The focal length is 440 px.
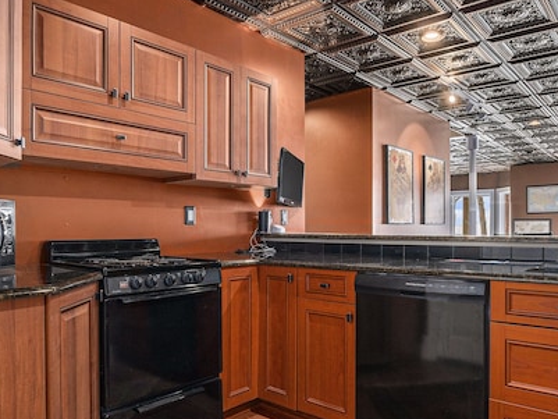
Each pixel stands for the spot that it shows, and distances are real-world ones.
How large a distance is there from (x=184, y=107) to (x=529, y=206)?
9.43 metres

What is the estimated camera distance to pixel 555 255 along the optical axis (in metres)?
2.17

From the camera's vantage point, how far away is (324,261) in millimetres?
2596

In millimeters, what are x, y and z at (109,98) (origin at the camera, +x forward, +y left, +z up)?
(2345, 854, 563)

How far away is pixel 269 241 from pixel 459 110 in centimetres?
357

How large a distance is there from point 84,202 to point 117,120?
552 millimetres

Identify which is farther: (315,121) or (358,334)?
(315,121)

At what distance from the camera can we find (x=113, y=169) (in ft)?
8.39

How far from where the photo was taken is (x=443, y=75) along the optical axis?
4343 millimetres

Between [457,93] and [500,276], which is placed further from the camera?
[457,93]

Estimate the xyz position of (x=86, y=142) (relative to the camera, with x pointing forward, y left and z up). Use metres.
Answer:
(2.27, 0.94, 0.33)

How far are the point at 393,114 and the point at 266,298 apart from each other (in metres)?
3.15

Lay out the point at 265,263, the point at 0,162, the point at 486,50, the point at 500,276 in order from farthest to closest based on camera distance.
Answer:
the point at 486,50 → the point at 265,263 → the point at 0,162 → the point at 500,276

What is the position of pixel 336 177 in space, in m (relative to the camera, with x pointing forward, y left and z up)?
(4.90, -0.65, 0.35)

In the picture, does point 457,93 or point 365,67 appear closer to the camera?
point 365,67

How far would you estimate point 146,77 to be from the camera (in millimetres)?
2507

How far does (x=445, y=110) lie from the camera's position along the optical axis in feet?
18.4

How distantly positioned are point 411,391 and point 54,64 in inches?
89.4

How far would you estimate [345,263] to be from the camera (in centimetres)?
238

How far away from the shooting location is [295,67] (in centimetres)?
388

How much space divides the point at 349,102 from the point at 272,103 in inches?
73.2

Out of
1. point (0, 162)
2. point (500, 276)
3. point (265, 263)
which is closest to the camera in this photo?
point (500, 276)

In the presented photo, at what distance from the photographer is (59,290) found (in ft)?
5.18
